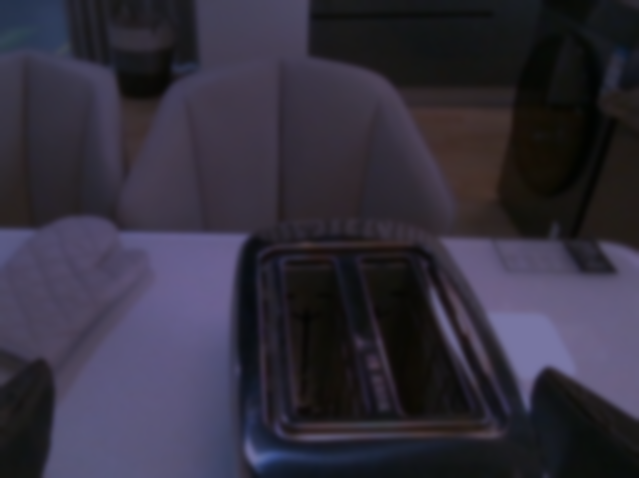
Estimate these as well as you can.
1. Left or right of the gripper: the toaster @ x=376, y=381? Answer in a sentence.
To bring the tool in line with the toaster @ x=376, y=381, nudge it right.
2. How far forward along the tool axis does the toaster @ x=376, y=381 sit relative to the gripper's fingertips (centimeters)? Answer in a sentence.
Only counting the approach direction, the toaster @ x=376, y=381 is forward of the fingertip plane by 16.2 centimeters.
